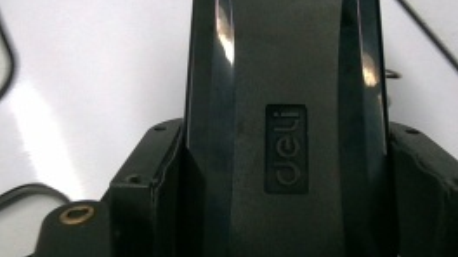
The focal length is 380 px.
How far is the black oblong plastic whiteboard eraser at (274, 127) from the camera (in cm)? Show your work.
Actual size ≈ 4.1 cm
Edges: (184, 127), (386, 127)
Size in pixels = 386 - 184 = 202 px
Depth = focal length · actual size / size in pixels = 380 · 4.1 / 202 = 7.7 cm
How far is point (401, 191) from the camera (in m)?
0.073
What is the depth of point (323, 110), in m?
0.077
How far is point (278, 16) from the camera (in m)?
0.084
